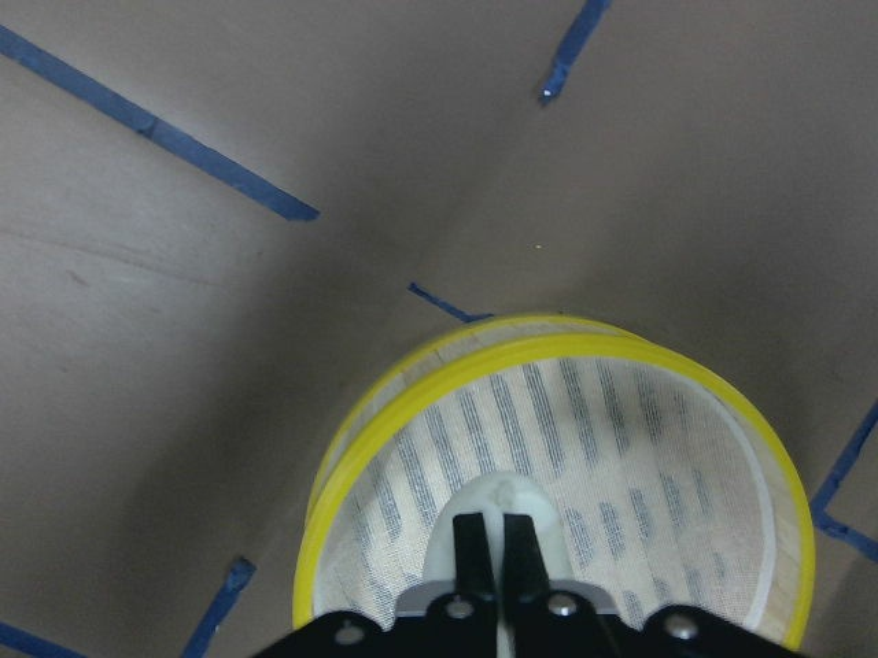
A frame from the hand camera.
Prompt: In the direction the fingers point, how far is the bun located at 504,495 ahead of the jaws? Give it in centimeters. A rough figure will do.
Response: 1 centimeter.

